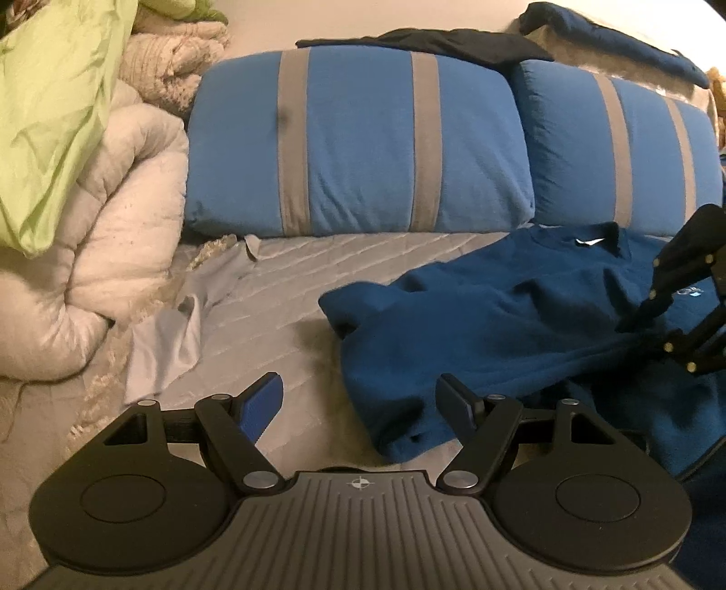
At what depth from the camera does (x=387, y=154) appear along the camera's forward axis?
18.12 inches

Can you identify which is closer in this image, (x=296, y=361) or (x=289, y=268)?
(x=296, y=361)

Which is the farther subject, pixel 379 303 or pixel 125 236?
pixel 125 236

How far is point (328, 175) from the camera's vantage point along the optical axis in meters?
0.466

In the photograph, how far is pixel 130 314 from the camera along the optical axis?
1.062ft

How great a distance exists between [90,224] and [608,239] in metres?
0.722

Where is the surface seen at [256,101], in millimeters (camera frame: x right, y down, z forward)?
(-159, -310, 433)

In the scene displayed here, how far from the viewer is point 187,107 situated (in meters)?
0.486

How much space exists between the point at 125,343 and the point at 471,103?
58.1 centimetres

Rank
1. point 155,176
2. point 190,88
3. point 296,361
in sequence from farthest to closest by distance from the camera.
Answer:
point 190,88 > point 155,176 > point 296,361

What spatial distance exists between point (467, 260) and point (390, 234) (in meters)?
0.158

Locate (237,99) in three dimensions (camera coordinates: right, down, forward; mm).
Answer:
(-193, -320, 433)

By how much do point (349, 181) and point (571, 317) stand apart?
35.7cm

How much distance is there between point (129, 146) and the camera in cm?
30.4

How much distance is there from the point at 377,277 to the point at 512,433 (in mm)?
342

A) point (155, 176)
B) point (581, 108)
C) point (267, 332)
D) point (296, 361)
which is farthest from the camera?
point (581, 108)

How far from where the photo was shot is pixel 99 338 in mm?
303

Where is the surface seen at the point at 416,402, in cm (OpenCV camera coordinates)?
(3.1, 5.6, 18.1)

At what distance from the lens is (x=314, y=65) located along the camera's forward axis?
16.93 inches

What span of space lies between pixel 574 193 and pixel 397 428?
52.3 centimetres

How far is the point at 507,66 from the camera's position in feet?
1.508

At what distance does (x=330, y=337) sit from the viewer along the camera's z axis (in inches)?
12.16

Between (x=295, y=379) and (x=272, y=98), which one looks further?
(x=272, y=98)
